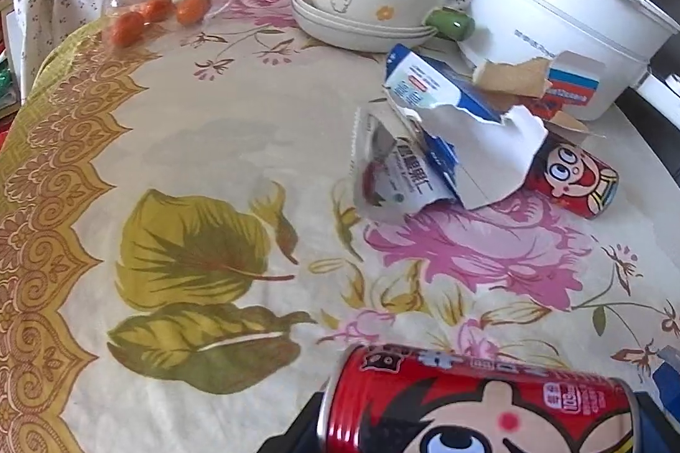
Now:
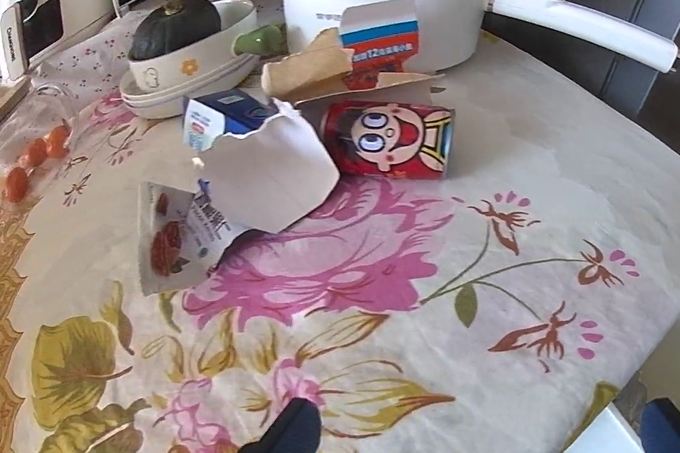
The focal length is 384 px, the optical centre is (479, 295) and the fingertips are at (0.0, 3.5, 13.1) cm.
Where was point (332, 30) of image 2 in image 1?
[544, 60]
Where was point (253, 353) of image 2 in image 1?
[440, 305]
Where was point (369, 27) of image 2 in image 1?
[570, 71]
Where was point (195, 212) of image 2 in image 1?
[395, 157]
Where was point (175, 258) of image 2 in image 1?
[372, 191]
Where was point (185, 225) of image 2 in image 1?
[382, 164]
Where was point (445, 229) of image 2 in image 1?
[587, 258]
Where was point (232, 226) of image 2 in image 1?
[435, 188]
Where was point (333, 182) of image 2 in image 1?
[516, 187]
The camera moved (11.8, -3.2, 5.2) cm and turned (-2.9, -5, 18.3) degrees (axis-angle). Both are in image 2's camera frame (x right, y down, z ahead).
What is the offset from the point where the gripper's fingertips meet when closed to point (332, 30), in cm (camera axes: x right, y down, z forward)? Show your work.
Match in image 1: (544, 60)
Lens distortion: too large to triangulate
Depth by eye ≈ 21.5 cm
Right of the camera ≈ -10.7 cm
Down from the camera ≈ -19.2 cm
Offset = (right, down, depth) - fingertips = (-10.7, -19.2, 21.5) - (0.0, 3.5, 13.1) = (-10.7, -22.7, 8.4) cm
Between the fingers? no
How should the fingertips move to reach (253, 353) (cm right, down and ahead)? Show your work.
Match in image 1: (440, 305)
Lens distortion: too large to triangulate
Depth by eye ≈ 17.6 cm
Right of the camera ≈ -12.0 cm
Down from the camera ≈ 3.1 cm
Offset = (right, down, depth) - fingertips = (-12.0, 3.1, 17.6) - (0.0, 3.5, 13.1) = (-12.0, -0.4, 4.5) cm
Between the fingers? no
